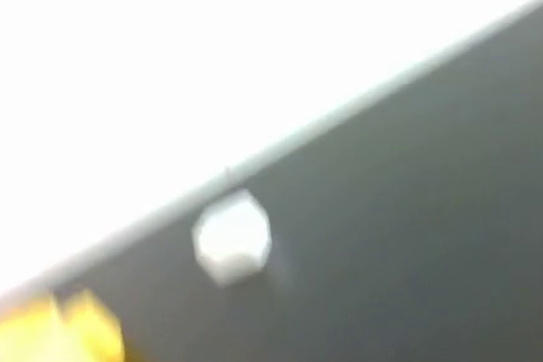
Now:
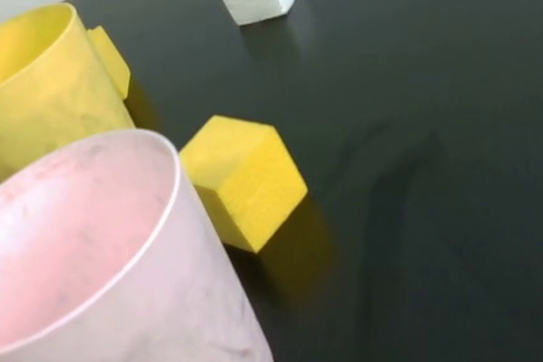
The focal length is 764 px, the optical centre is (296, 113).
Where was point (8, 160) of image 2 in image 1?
out of view
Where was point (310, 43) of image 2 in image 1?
[283, 283]
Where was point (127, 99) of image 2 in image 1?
out of view
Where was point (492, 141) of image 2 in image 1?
out of view
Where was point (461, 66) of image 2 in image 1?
[419, 288]
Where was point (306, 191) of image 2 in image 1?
out of view
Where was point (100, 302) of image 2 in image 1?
out of view
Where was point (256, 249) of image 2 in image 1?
out of view
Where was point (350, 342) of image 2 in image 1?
out of view
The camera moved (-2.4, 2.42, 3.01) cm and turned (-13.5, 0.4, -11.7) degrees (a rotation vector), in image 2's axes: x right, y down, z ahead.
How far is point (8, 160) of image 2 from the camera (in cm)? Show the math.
In image 1: out of view, so can't triangulate
Depth by eye ≈ 33.1 cm
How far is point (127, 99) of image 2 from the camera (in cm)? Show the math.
In image 1: out of view, so can't triangulate
Depth by eye ≈ 41.3 cm
